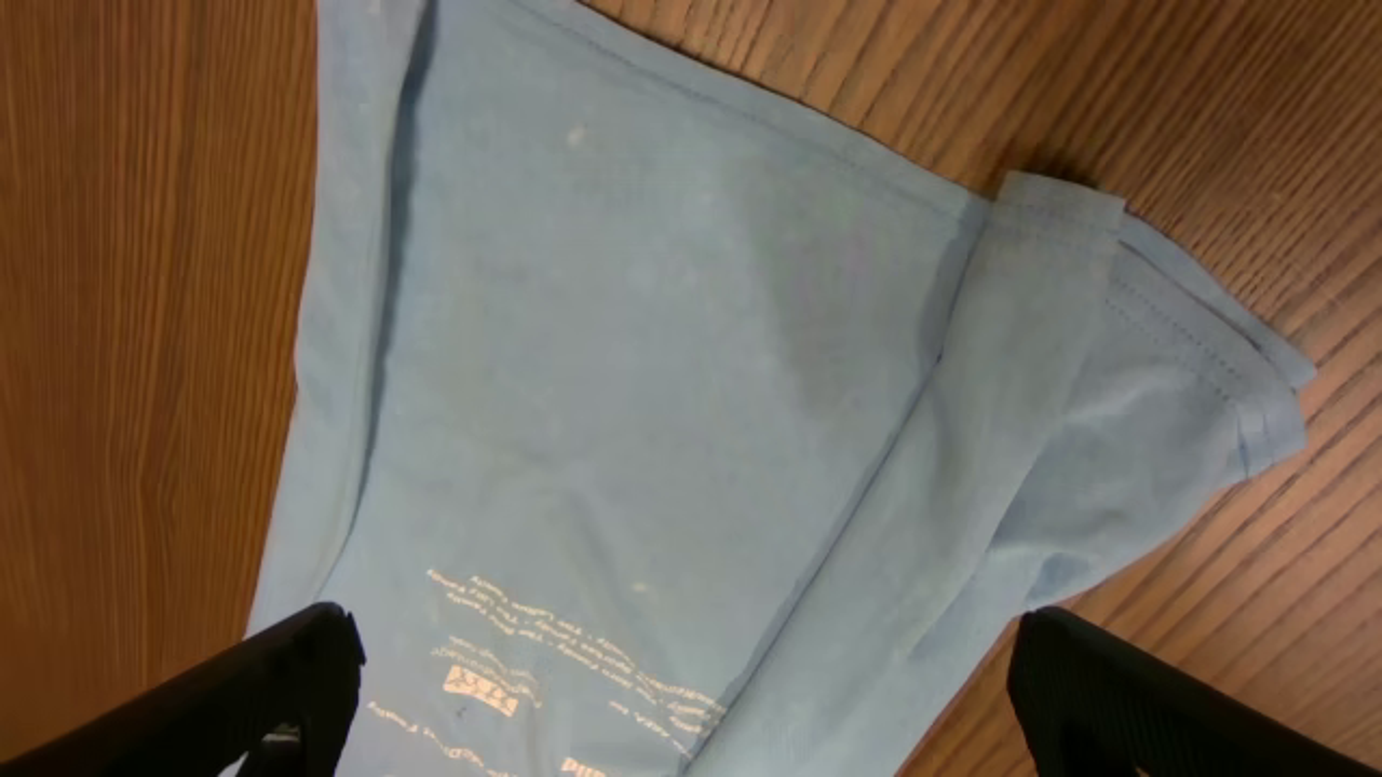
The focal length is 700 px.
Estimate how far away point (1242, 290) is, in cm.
19.9
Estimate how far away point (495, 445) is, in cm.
29.4
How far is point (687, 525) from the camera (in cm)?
28.3
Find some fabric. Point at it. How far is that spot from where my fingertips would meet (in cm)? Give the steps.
Where the fingertips would meet: pixel (683, 643), depth ≈ 9.5 cm
Fabric: pixel (761, 409), depth ≈ 25.4 cm
Forward = object depth - fingertip depth = 25.4 - 9.5 = 15.9 cm
Right of the fingertips ≈ 2.8 cm
Down from the fingertips ≈ -2.6 cm
Distance = √(forward² + right² + down²) = √(15.9² + 2.8² + (-2.6)²) = 16.4 cm
